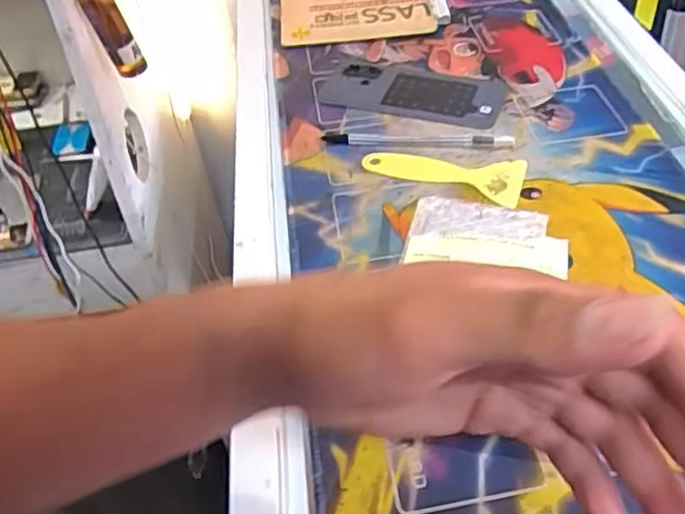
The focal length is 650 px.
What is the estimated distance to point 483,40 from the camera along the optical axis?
24.81 inches

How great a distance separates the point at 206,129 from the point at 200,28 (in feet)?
0.64

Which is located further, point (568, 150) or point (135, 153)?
point (135, 153)

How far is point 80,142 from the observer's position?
3.549ft

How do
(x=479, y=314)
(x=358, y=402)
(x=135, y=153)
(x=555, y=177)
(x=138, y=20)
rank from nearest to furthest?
1. (x=479, y=314)
2. (x=358, y=402)
3. (x=555, y=177)
4. (x=135, y=153)
5. (x=138, y=20)

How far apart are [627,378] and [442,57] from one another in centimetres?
47.6

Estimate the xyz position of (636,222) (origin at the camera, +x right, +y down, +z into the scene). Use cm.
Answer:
(20.5, -2.4, 43.4)

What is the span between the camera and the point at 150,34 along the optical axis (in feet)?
4.21

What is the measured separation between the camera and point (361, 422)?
237 mm

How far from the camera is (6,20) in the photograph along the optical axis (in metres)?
1.08

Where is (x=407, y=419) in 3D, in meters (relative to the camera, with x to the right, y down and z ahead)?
(0.024, 0.060, 0.238)

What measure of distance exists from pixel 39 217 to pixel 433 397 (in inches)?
31.29

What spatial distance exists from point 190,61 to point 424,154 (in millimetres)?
890

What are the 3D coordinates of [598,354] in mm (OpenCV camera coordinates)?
(61, 23, 149)

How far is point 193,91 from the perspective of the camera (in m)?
1.30

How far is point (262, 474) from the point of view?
0.34 metres

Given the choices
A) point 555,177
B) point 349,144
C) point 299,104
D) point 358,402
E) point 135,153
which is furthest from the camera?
point 135,153

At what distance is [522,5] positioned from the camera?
671mm

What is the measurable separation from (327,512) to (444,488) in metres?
0.06

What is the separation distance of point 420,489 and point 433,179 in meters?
0.25

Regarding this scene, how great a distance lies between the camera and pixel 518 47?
24.04 inches

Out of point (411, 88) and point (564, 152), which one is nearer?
point (564, 152)

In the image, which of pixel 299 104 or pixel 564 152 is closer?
pixel 564 152
